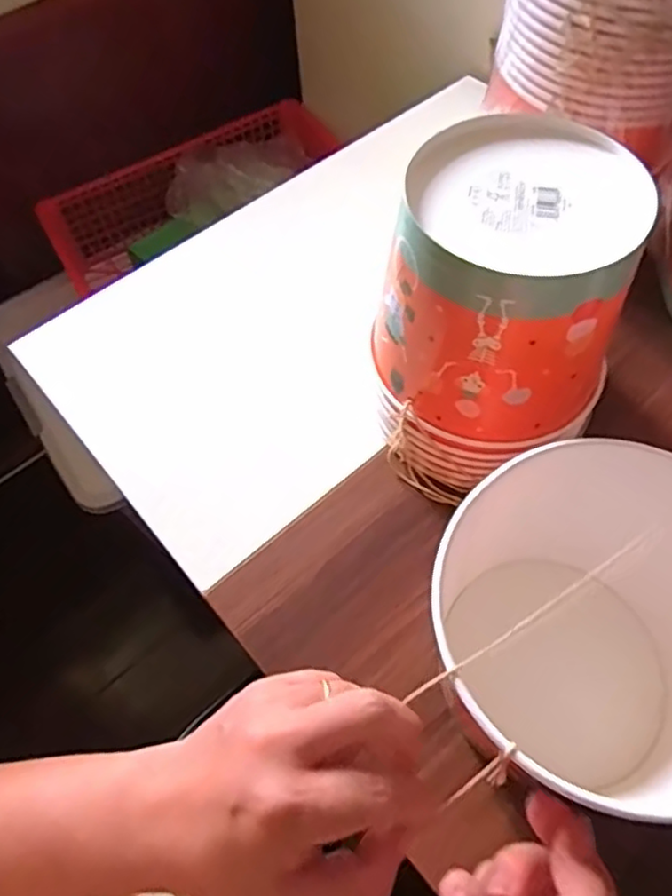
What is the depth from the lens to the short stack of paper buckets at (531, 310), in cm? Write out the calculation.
Opposite edges: (556, 117), (434, 501)
True size across the line of sight ≈ 26.0 cm
Size in pixels = √((556 - 434)² + (501 - 117)²) = 403 px
Focal length ≈ 650 px
Depth = focal length · true size / size in pixels = 650 · 26.0 / 403 = 41.9 cm
